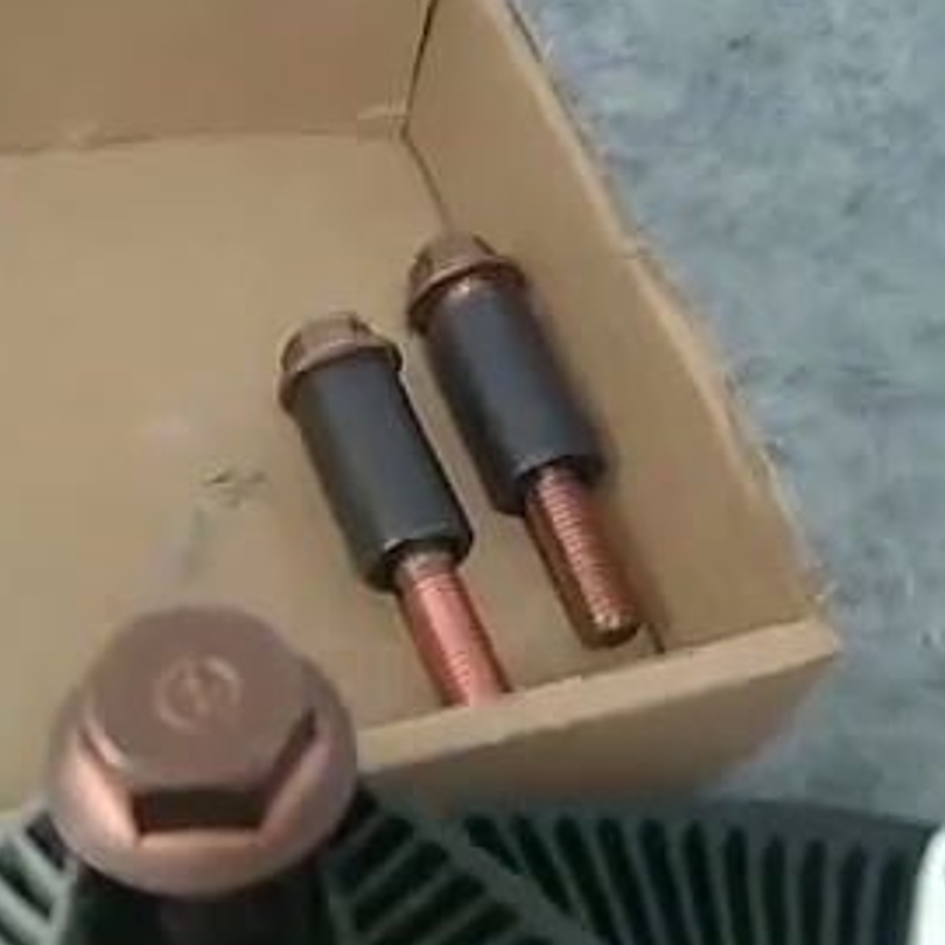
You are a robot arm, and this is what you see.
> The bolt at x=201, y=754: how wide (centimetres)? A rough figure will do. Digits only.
2
